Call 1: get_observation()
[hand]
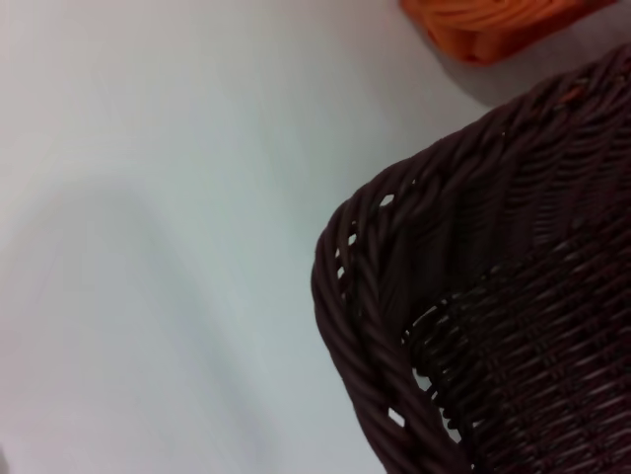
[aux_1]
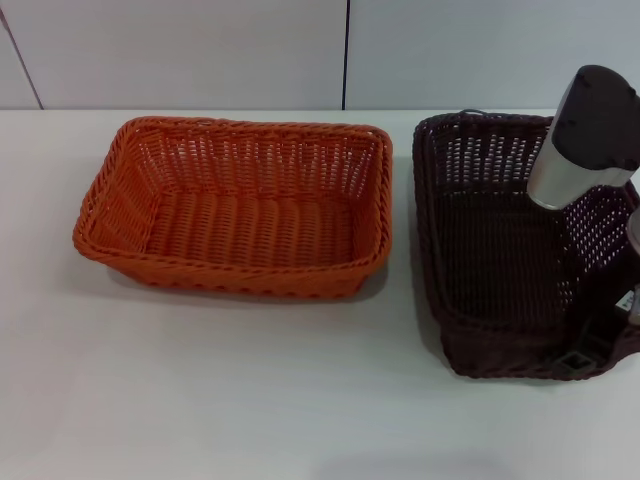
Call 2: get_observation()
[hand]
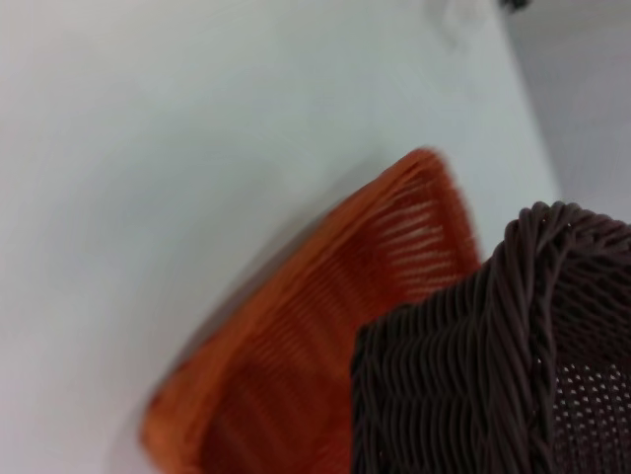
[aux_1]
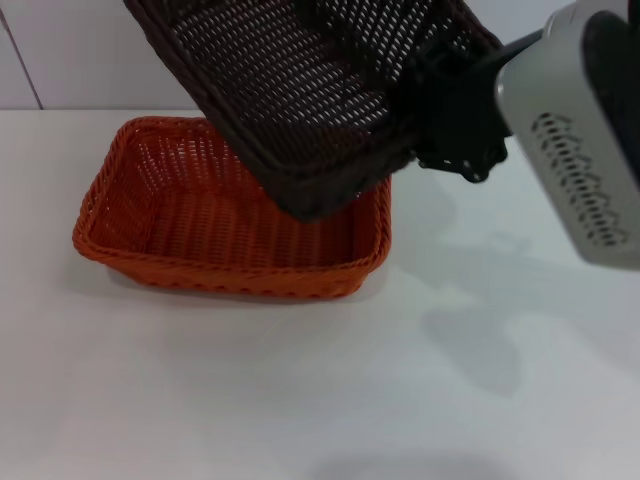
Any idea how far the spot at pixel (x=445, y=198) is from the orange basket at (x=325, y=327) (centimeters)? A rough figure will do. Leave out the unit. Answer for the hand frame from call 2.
13

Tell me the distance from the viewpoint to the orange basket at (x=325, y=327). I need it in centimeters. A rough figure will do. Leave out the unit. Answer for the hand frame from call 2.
47

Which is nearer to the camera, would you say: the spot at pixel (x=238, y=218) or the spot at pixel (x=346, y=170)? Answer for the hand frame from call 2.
spot at pixel (x=238, y=218)

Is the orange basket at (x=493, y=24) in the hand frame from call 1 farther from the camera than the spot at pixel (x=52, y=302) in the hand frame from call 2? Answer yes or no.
no

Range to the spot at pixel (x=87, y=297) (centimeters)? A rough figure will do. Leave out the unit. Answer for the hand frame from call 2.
34

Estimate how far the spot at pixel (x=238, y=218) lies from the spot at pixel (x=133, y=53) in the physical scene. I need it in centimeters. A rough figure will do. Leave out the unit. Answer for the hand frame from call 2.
12

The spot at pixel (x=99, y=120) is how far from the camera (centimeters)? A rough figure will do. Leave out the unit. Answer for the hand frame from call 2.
35

